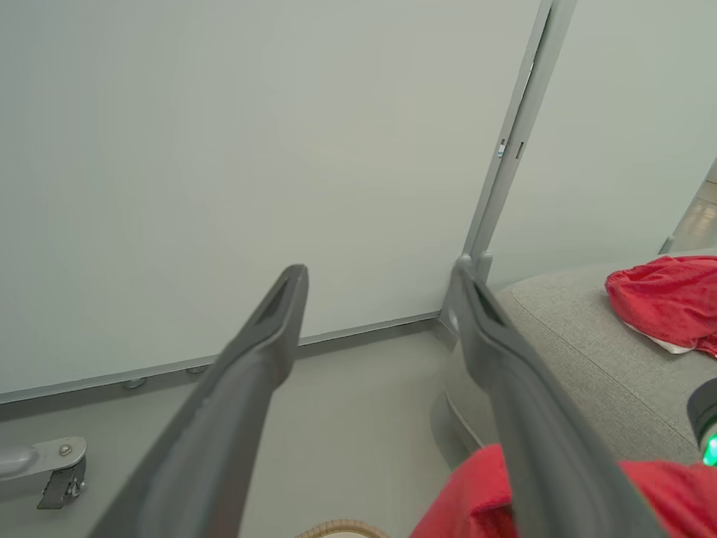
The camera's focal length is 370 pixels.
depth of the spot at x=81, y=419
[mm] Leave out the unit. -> 603
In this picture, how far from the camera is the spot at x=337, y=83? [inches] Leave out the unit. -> 19.7
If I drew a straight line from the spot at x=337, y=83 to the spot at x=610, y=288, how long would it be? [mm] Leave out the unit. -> 467
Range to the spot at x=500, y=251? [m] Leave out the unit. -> 0.865
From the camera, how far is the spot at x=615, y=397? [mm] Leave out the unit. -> 391
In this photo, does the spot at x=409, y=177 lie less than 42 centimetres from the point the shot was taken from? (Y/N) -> N
